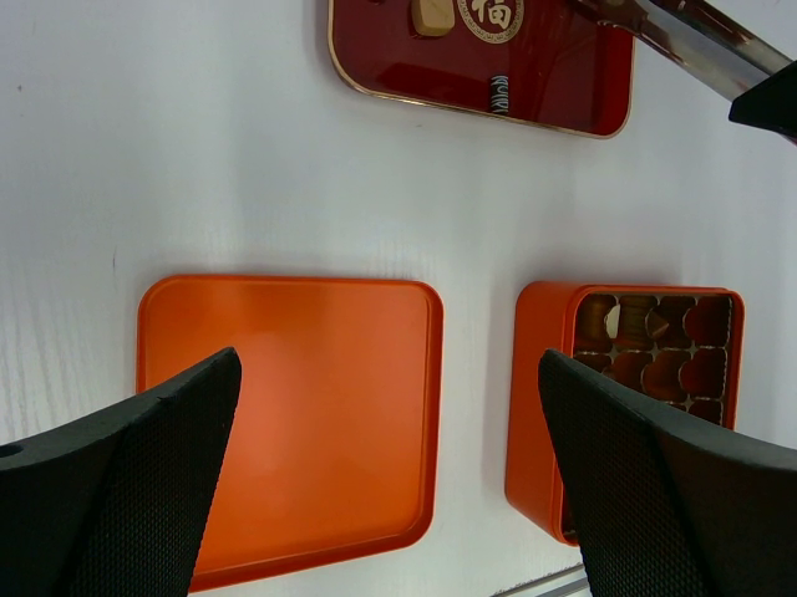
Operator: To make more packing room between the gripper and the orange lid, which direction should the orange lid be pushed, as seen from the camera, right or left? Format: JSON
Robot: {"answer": "left"}
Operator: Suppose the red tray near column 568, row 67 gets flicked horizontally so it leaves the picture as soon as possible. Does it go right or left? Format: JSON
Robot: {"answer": "right"}
